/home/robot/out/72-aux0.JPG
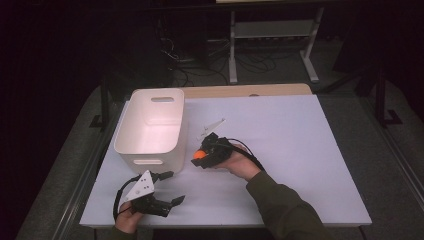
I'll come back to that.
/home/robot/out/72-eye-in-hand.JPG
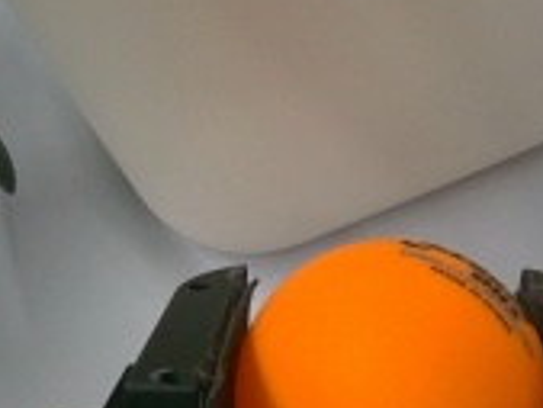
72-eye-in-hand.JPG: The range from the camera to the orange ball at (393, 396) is 6.3 cm.
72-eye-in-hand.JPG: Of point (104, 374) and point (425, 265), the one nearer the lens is point (425, 265).
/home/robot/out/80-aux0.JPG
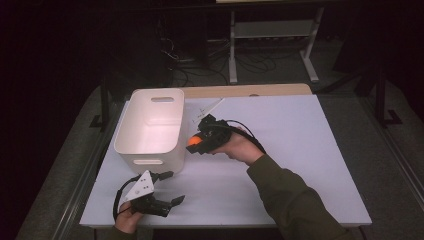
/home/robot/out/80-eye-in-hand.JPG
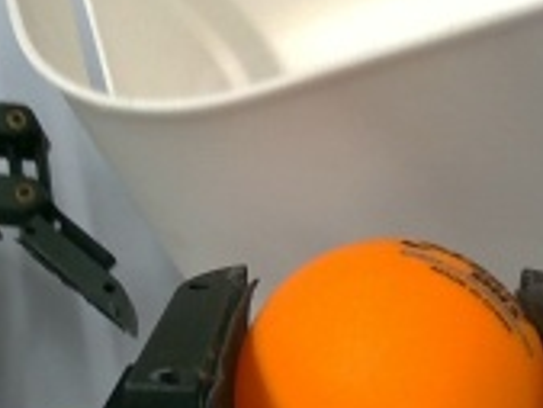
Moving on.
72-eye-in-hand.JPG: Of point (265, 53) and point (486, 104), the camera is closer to point (265, 53).
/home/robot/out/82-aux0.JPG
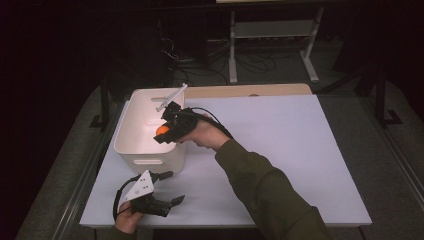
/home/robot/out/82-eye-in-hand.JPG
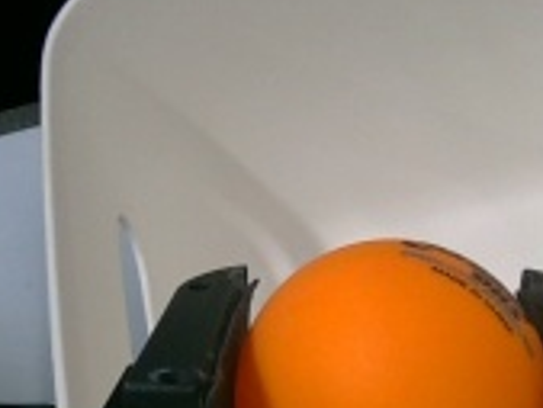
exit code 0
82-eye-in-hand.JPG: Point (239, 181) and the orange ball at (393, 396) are 20.0 cm apart.
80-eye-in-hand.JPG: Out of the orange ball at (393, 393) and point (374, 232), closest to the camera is the orange ball at (393, 393).
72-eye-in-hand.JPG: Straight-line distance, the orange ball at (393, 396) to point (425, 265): 1.5 cm.
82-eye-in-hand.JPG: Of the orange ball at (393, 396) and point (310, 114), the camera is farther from point (310, 114).
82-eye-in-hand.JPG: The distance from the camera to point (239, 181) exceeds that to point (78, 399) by 13.9 cm.
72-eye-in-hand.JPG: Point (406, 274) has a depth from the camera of 7.0 cm.
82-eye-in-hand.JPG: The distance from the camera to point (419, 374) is 6.4 cm.
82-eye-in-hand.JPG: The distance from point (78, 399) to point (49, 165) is 5.4 cm.
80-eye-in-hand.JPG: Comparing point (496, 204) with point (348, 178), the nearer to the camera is point (348, 178).
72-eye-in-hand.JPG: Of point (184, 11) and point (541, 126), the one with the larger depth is point (541, 126).
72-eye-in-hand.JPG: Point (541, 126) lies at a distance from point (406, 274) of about 12.0 cm.
